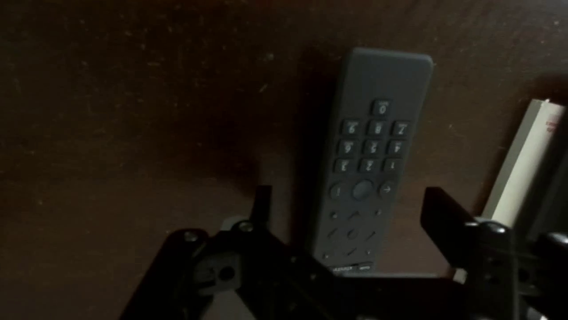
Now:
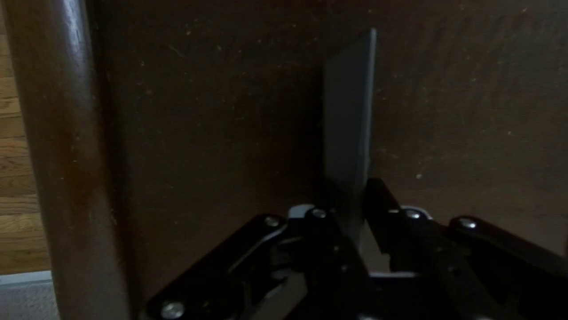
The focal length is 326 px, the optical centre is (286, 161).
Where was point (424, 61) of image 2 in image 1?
[393, 32]
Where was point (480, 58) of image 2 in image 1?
[447, 41]
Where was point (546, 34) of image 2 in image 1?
[507, 29]
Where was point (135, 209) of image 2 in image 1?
out of view
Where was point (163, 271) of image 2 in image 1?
[21, 264]
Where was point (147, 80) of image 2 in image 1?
out of view
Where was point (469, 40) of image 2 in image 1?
[441, 18]
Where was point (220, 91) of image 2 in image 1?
[125, 16]
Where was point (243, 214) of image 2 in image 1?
[149, 193]
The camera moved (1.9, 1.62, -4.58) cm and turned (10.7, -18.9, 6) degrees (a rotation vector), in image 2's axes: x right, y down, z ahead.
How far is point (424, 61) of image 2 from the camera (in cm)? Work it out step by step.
In image 1: (393, 32)
Lens distortion: small
Without the rotation = (393, 32) rotated by (-10.7, 18.9, -6) degrees = (506, 65)
Shift in x = 506 − 424 = 82 px
Pixels from centre = 506 − 286 = 220 px
Depth = (focal length × move right − pixels from centre × move ahead) / shift = (326 × 1.9 − 220 × (-4.58)) / 82 = (619.4 − (-1007.6)) / 82 = 1627 / 82 = 19.8 cm
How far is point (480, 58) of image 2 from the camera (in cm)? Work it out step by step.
In image 1: (447, 41)
Lens distortion: small
Without the rotation = (447, 41) rotated by (-10.7, 18.9, -6) degrees = (582, 61)
Shift in x = 582 − 480 = 102 px
Pixels from centre = 582 − 286 = 296 px
Depth = (focal length × move right − pixels from centre × move ahead) / shift = (326 × 1.9 − 296 × (-4.58)) / 102 = (619.4 − (-1355.68)) / 102 = 1975.08 / 102 = 19.4 cm
